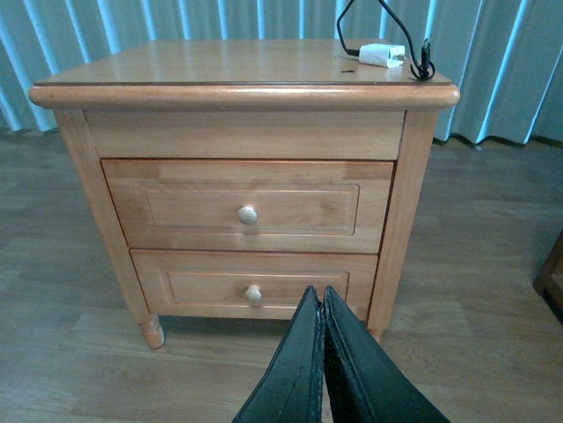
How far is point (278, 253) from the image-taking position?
521 millimetres

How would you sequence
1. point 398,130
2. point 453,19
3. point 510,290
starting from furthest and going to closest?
point 453,19 → point 510,290 → point 398,130

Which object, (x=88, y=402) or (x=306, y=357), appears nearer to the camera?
(x=306, y=357)

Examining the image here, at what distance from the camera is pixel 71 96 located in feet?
1.265

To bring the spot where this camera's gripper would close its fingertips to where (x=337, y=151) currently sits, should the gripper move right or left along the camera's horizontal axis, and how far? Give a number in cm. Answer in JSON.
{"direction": "right", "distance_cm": 5.9}

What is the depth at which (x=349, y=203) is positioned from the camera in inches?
18.18

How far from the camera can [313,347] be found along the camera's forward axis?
7.3 centimetres

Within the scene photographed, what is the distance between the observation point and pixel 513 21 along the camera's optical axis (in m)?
1.203

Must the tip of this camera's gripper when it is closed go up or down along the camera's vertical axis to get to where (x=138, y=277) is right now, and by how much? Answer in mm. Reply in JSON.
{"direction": "down", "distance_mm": 76}

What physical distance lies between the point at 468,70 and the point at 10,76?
1.915m

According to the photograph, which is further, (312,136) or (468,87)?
(468,87)

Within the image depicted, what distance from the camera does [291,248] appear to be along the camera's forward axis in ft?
1.677

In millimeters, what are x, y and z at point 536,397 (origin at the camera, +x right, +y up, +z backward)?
(432, -308, -591)

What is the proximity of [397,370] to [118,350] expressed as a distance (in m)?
0.734

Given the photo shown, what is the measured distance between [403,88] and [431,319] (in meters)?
0.534

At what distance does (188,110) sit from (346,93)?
0.178m

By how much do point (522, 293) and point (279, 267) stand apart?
60.8cm

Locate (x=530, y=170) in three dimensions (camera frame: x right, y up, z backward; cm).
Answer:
(92.3, 16.8, -128.6)

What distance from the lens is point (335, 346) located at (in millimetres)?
76

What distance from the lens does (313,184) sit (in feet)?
1.473

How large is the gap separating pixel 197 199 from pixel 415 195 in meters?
0.286

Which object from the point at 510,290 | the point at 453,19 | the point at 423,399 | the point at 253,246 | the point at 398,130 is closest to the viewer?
the point at 423,399

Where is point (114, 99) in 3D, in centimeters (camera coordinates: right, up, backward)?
(-18.5, 12.9, -38.5)

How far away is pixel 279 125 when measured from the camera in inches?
15.97

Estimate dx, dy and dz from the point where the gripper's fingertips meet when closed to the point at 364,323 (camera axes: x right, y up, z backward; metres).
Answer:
(0.138, -0.168, -0.517)

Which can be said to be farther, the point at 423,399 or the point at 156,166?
the point at 156,166

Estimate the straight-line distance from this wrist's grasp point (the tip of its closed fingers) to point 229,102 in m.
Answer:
0.324
